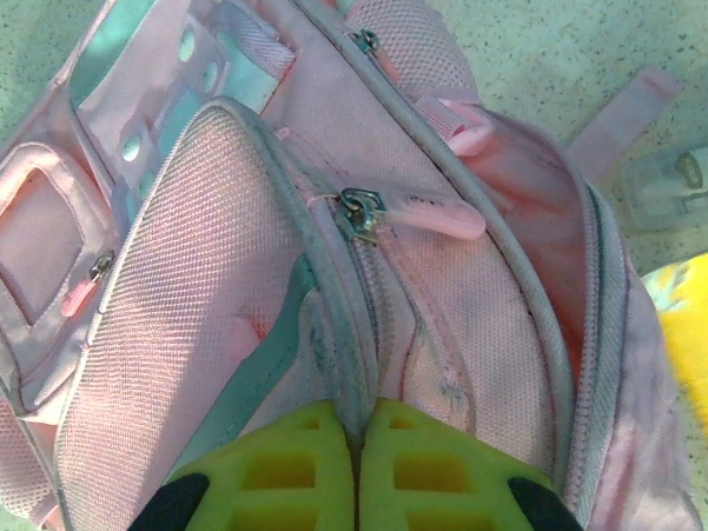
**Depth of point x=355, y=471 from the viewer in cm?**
6.7 centimetres

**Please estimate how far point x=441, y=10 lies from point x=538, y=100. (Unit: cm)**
9.6 centimetres

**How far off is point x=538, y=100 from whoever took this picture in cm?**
29.4 centimetres

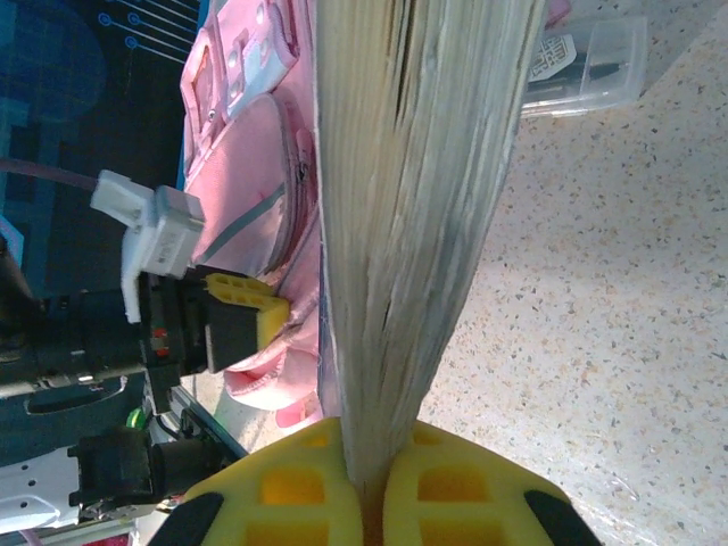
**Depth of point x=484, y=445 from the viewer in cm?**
26.9 centimetres

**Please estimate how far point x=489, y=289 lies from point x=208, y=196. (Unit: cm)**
29.0 centimetres

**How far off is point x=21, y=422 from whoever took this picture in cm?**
68.3 centimetres

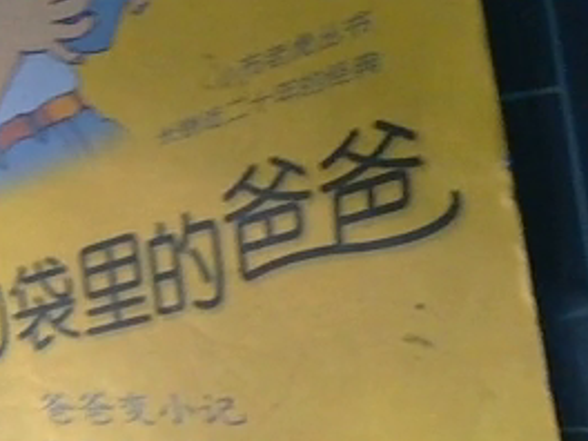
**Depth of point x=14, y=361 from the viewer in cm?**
15.2 centimetres

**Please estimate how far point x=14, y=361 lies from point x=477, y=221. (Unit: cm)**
8.6 centimetres

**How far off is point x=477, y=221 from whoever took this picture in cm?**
11.5 centimetres

